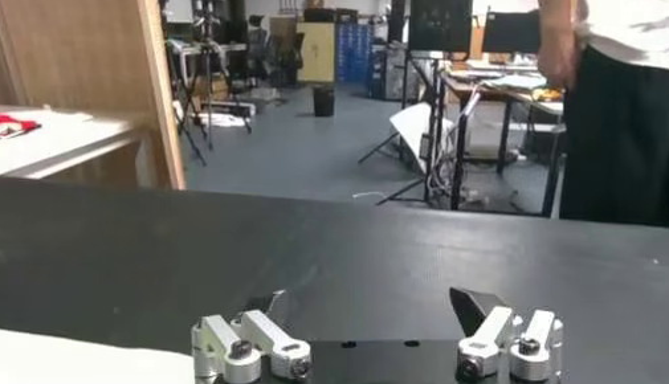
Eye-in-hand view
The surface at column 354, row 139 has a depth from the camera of 4.260 metres.
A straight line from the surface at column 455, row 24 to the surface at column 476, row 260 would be 1.791 metres long.
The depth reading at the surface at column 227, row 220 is 0.577 metres.
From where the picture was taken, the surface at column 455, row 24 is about 1.999 metres away.
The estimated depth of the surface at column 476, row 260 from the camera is 0.474 metres.
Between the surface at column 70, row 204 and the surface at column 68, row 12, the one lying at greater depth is the surface at column 68, row 12.
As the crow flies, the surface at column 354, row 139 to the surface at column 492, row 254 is 3.821 metres.
